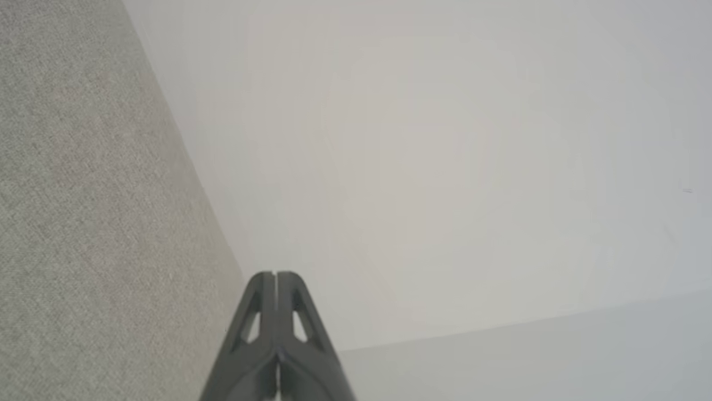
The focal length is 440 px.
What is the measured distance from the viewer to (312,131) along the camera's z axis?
623 millimetres

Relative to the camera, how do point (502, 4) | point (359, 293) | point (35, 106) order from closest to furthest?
point (35, 106) → point (502, 4) → point (359, 293)

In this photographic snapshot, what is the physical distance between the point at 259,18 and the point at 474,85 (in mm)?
286

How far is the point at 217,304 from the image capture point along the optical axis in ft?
1.21

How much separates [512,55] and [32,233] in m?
0.55

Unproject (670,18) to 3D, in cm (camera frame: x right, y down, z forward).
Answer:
(34.7, -20.3, 53.5)

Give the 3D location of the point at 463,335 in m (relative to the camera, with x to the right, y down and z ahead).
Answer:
(0.196, 0.248, 0.836)

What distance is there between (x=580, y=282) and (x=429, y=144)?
36.1 centimetres

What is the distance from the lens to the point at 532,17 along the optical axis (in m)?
0.54

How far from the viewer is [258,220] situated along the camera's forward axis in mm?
698

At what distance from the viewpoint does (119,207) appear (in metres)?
0.24

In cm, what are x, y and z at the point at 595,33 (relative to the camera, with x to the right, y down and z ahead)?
(27.3, -19.2, 54.7)

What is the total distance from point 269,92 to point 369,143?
0.16 metres

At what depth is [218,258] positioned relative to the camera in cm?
40.8

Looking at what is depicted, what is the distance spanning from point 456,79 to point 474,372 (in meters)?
0.59

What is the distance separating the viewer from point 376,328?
828mm

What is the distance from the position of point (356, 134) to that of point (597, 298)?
19.67 inches

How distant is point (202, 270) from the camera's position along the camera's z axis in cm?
35.3

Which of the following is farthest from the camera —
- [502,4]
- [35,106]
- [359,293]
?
[359,293]

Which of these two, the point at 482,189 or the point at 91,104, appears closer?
the point at 91,104

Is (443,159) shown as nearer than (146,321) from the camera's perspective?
No

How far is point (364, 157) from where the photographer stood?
64.6 centimetres
